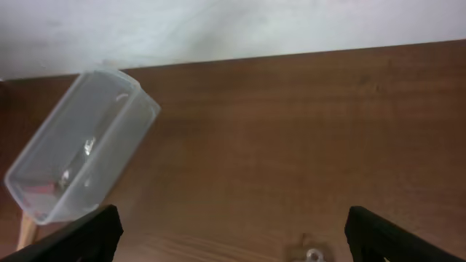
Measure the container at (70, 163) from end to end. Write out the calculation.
Real size ≈ 31.5 cm
Edges: (32, 217), (133, 79)
Apparent size = √((133 - 32)² + (217 - 79)²) = 171 px
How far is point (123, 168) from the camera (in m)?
0.527
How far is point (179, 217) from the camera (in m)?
0.441
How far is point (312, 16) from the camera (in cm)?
40.4
